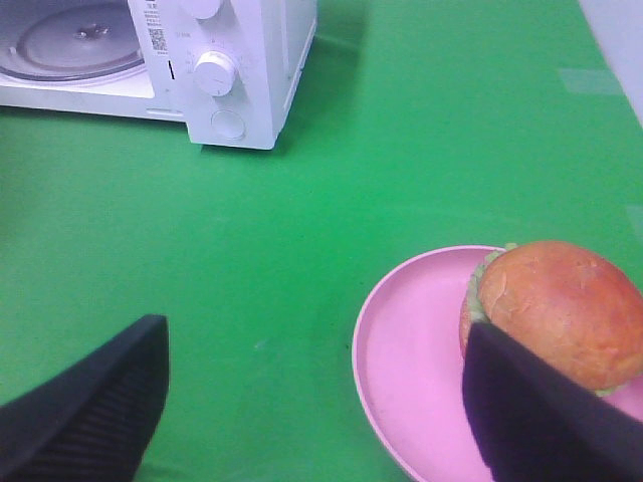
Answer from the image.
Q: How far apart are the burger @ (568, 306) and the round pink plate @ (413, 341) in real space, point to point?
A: Around 0.127 metres.
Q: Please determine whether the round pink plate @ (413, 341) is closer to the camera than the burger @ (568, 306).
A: No.
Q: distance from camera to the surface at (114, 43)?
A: Around 0.587 metres.
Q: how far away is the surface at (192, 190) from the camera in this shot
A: Around 0.507 metres.
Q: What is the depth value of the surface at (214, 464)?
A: Around 0.336 metres.
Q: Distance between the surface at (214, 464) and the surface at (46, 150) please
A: Around 0.395 metres.
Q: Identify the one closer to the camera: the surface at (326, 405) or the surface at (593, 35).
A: The surface at (326, 405).
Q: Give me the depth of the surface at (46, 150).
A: Around 0.552 metres.
